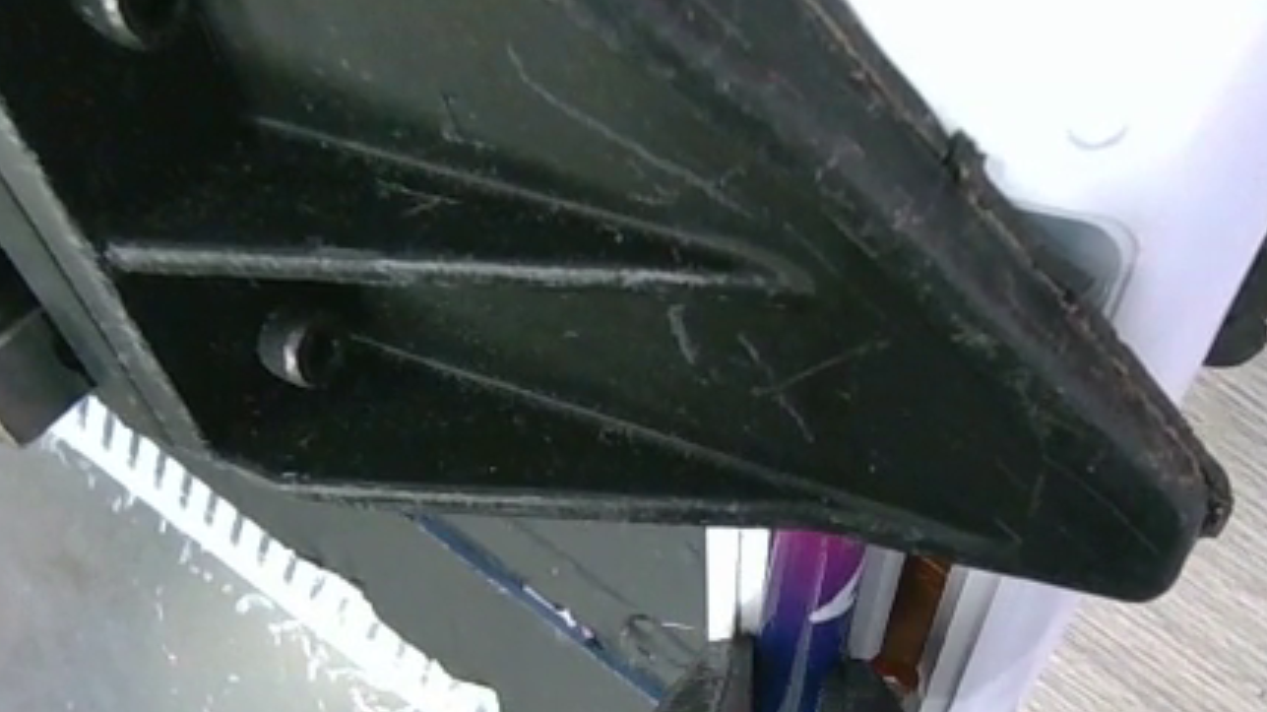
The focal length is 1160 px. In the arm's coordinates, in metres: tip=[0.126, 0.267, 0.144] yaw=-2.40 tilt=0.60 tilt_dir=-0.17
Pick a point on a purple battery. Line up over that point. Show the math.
Purple battery: pixel (813, 568)
Spot straight below the gripper: (786, 670)
Error right in the picture ≈ 0.009 m
Error up in the picture ≈ 0.022 m
Picture right, in the arm's axes = (cos(yaw), sin(yaw)) = (cos(-2.40), sin(-2.40)) = (-0.737, -0.675)
Picture up, in the arm's axes = (-sin(yaw), cos(yaw)) = (0.675, -0.737)
Move = error right × picture right + error up × picture up = 0.009 × (-0.737, -0.675) + 0.022 × (0.675, -0.737) = (0.008, -0.022) m
Goal = tip + move = (0.126, 0.267) + (0.008, -0.022) = (0.134, 0.245) m
Length of the move = √(0.008² + (-0.022)²) = 0.023 m
Already lined up (within 0.02 m)? 0.023 ≥ 0.02, so no
